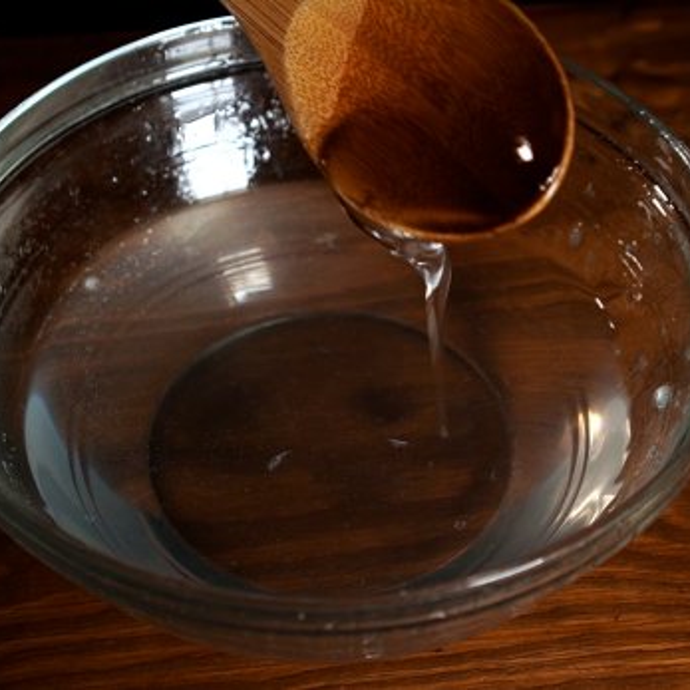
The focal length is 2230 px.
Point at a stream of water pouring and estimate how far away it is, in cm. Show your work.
Position in the image: (434, 301)
Edge pixels: (416, 239), (446, 436)
Apparent size = √((446 - 416)² + (436 - 239)²) = 199 px
True size ≈ 6.0 cm
Distance from the camera = focal length · true size / apparent size = 2230 · 6.0 / 199 = 67.2 cm
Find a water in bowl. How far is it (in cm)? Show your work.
Position in the image: (317, 406)
Edge pixels: (24, 382), (627, 424)
Apparent size = √((627 - 24)² + (424 - 382)²) = 604 px
True size ≈ 17.6 cm
Distance from the camera = focal length · true size / apparent size = 2230 · 17.6 / 604 = 65.0 cm
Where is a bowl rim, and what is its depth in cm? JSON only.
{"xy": [329, 607], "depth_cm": 51.7}
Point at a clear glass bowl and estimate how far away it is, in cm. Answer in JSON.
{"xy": [307, 358], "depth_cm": 66.6}
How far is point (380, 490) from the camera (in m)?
0.623
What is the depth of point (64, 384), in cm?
65.5
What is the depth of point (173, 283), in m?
0.692
